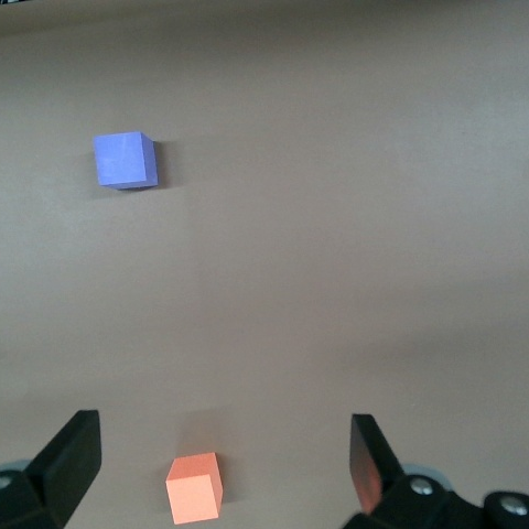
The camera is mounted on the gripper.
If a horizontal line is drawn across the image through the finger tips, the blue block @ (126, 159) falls above it.
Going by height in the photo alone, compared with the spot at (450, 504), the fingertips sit higher.
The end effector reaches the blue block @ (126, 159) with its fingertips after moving 5.7 in to the left, 5.8 in up and 14.8 in forward.
